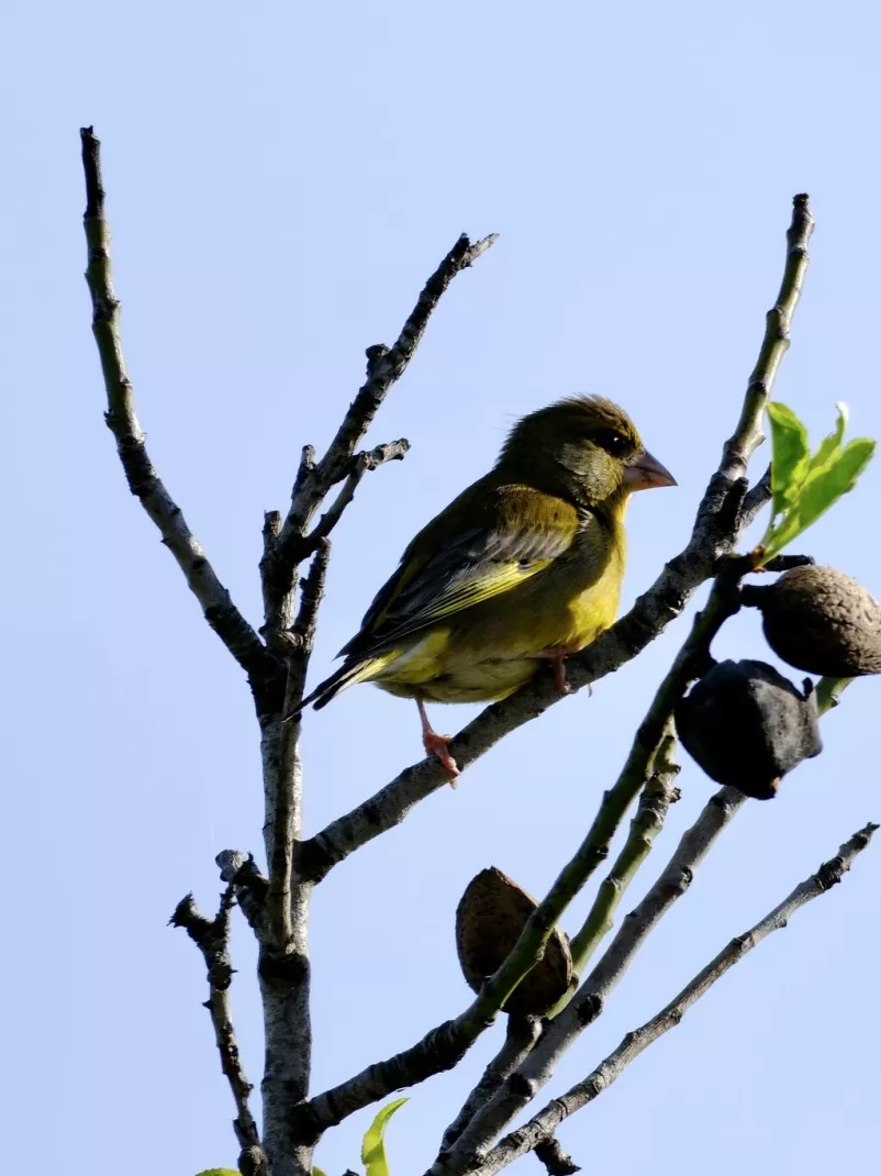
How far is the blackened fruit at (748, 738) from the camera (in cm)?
498.0
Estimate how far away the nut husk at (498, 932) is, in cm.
673.8
